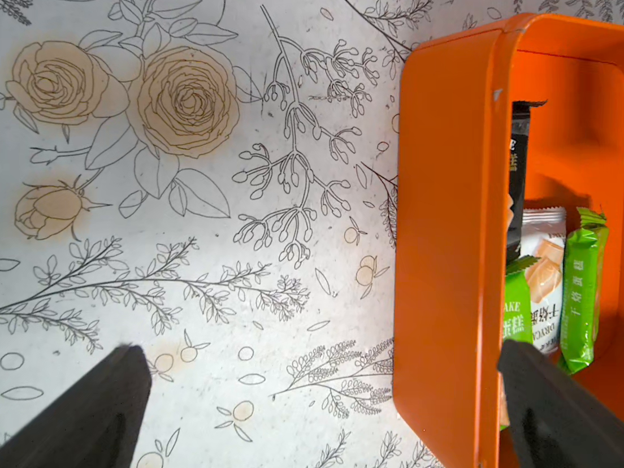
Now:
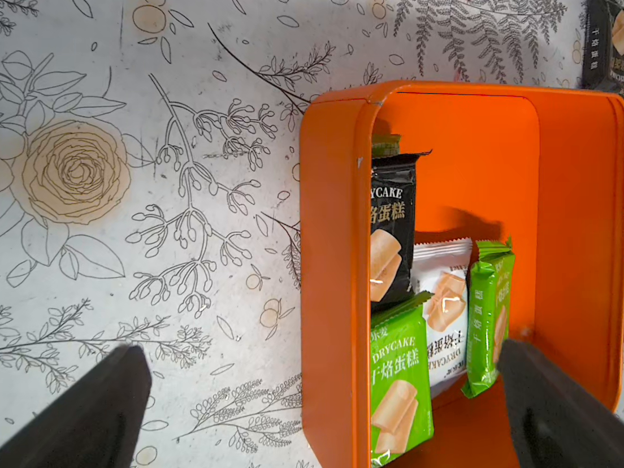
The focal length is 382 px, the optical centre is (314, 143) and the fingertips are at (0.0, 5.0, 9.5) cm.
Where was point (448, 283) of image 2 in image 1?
[547, 251]
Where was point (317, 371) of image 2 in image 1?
[413, 334]
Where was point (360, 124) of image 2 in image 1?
[499, 53]
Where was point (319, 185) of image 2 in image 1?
[427, 133]
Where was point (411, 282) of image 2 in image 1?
[513, 245]
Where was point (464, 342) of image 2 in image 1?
[559, 317]
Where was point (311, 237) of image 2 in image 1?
[411, 191]
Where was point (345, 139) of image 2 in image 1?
[471, 75]
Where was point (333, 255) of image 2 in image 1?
[445, 205]
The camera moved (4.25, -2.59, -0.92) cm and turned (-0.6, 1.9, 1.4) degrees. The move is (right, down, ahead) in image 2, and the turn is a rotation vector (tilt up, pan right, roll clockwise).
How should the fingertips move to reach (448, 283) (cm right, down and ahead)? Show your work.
Same point in image 1: (547, 251)
Lens distortion: small
With the camera's turn undone = (547, 251) rotated by (0.6, -1.9, -1.4) degrees = (532, 239)
Shift in x = 532 - 448 = 84 px
Pixels from centre = 532 - 314 = 218 px
Depth = (focal length * move right - pixels from centre * move ahead) / shift = (382 * 4.25 - 218 * (-0.92)) / 84 = (1623.5 - (-200.56)) / 84 = 1824.06 / 84 = 21.7 cm
Right of the camera: about 7.6 cm
Down from the camera: about 7.5 cm
Offset = (right, down, depth) - fingertips = (7.6, 7.5, 21.7) - (0.0, 5.0, 9.5) = (7.6, 2.5, 12.2) cm
Would the fingertips close on that exact spot? no
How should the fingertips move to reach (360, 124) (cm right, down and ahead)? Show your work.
Same point in image 1: (499, 53)
Lens distortion: small
With the camera's turn undone = (499, 53) rotated by (0.6, -1.9, -1.4) degrees = (482, 46)
Shift in x = 482 - 360 = 122 px
Pixels from centre = 482 - 314 = 168 px
Depth = (focal length * move right - pixels from centre * move ahead) / shift = (382 * 4.25 - 168 * (-0.92)) / 122 = (1623.5 - (-154.56)) / 122 = 1778.06 / 122 = 14.6 cm
Right of the camera = (x - centre x) * depth / focal length = (360 - 314) * 14.6 / 382 = 1.8 cm
Down from the camera = (y - centre y) * depth / focal length = (124 - 143) * 14.6 / 382 = -0.7 cm
Offset = (right, down, depth) - fingertips = (1.8, -0.7, 14.6) - (0.0, 5.0, 9.5) = (1.8, -5.7, 5.1) cm
Would the fingertips close on that exact spot? no
